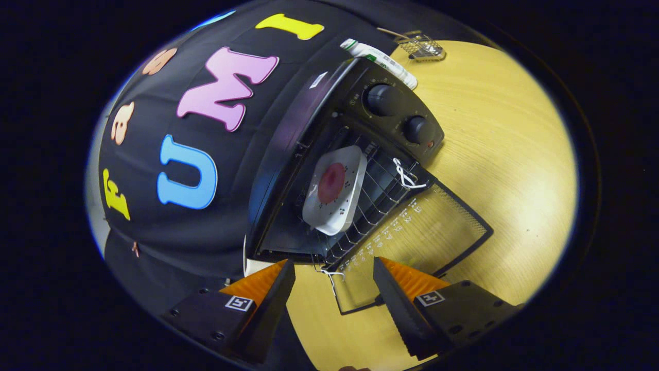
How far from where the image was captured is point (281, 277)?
11.0cm

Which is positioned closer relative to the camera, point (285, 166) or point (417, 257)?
point (285, 166)

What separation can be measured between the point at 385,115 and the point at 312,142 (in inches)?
2.97

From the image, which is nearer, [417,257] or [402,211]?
[417,257]

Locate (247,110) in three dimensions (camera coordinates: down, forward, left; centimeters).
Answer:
(-34.0, 48.3, 31.1)

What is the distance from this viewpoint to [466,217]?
0.524 feet

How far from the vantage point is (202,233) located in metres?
0.621

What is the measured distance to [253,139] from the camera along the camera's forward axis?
21.46 inches

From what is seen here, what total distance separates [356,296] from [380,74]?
0.373 metres

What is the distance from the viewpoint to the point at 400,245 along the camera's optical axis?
9.01 inches

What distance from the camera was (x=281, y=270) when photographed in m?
0.122

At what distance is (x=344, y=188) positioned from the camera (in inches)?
9.31

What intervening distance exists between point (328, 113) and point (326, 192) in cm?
16.4

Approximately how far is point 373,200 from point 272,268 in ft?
0.547

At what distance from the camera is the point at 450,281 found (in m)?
0.145

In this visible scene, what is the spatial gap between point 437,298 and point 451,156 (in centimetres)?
21.9

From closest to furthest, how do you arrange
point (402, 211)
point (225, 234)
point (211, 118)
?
point (402, 211) < point (211, 118) < point (225, 234)

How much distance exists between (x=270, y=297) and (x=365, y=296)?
22.8 centimetres

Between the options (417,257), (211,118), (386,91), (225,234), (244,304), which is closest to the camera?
(244,304)

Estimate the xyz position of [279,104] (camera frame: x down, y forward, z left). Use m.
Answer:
(-0.364, 0.512, 0.196)

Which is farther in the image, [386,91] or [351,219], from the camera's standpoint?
[351,219]

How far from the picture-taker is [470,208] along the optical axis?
0.513 feet

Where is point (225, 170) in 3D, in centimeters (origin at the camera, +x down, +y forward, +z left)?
(-9.6, 56.1, 42.4)
